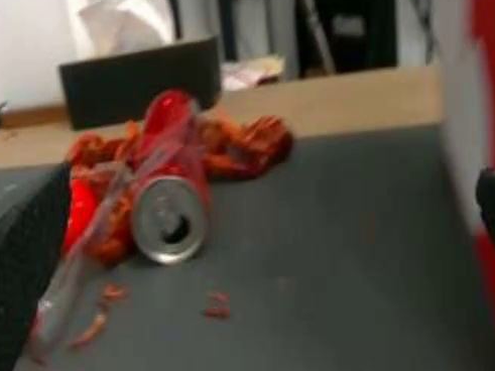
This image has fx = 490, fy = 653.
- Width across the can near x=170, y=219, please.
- 5.8 cm
